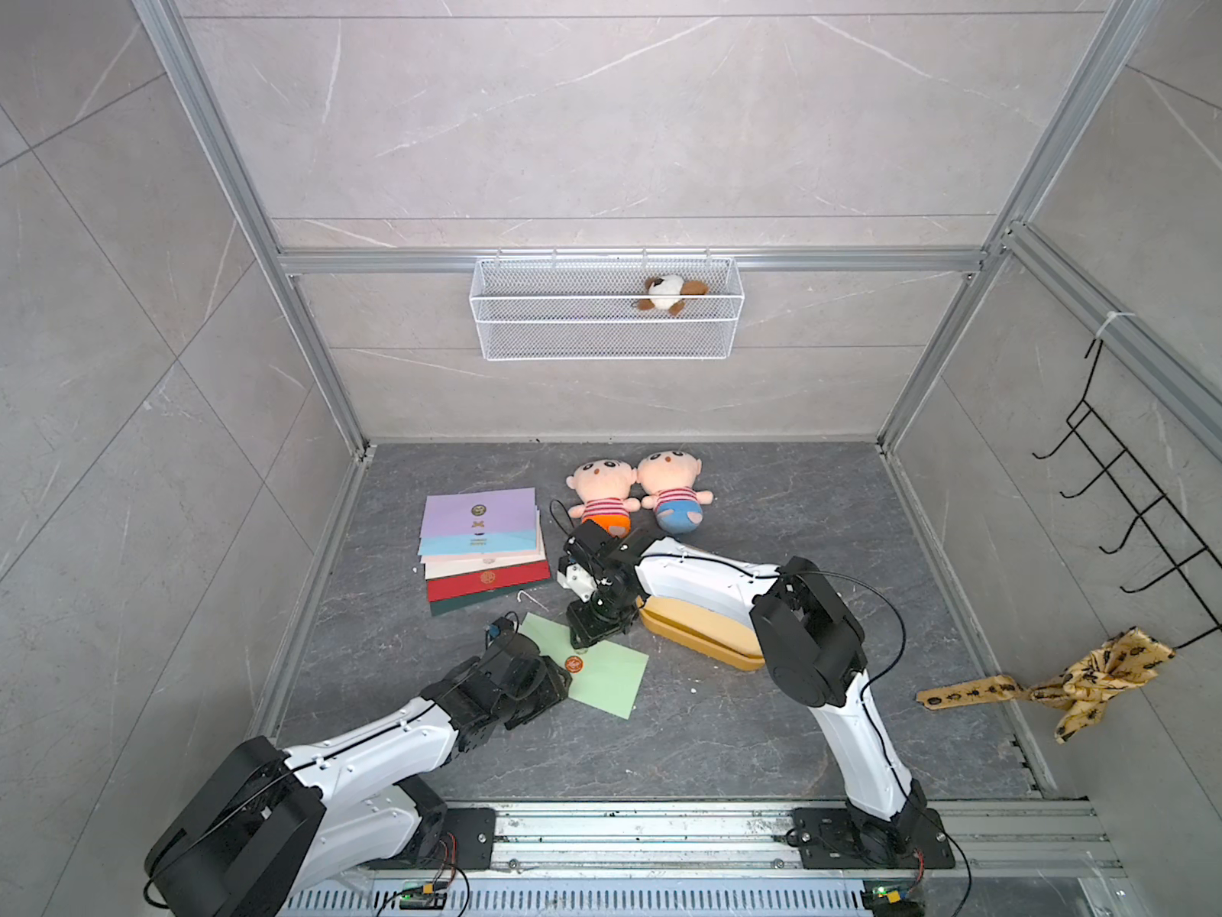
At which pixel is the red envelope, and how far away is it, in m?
(437, 589), 0.995 m
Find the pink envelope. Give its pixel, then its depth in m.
(483, 555), 1.035 m
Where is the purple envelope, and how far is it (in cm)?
(487, 512), 111.1 cm
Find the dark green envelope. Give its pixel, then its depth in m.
(449, 604), 0.982 m
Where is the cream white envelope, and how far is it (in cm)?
(438, 566), 102.0 cm
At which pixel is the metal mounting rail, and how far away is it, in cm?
(582, 847), 75.0 cm
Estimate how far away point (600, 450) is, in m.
1.218
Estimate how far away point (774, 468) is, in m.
1.191
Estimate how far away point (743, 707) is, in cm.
86.6
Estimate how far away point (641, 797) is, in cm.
79.1
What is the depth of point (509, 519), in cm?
108.9
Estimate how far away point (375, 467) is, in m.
1.197
